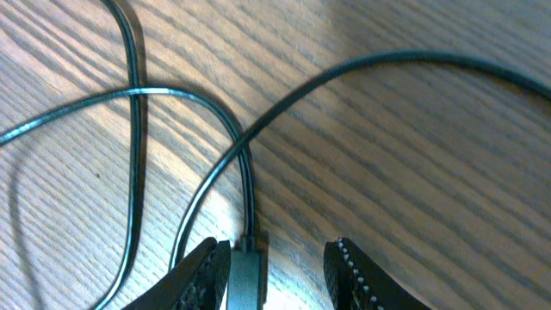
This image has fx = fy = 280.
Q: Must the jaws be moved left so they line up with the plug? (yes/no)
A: Yes
